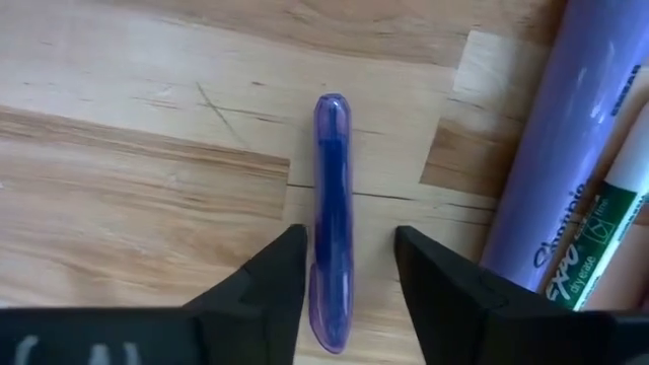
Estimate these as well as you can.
Q: Depth of the thick purple marker at (562, 152) from the viewer? Measure in metres. Roughly is fine. Number only.
A: 0.08
Q: What is the Euclidean distance between the small purple marker at (331, 212) and the point at (521, 197)? Measure in metres. Roughly is fine. Number only.
A: 0.05
Q: Estimate the distance between the camera and the white-and-green marker at (608, 238). Measure in metres. Roughly is fine. Number only.
A: 0.09
Q: What is the direct line distance between the point at (635, 166) and the white-and-green marker at (608, 238)? Measure in metres. Roughly is fine. Number only.
A: 0.02
Q: Compute the depth of the small purple marker at (331, 212) in camera coordinates. Measure in metres. Roughly is fine. Number only.
A: 0.09
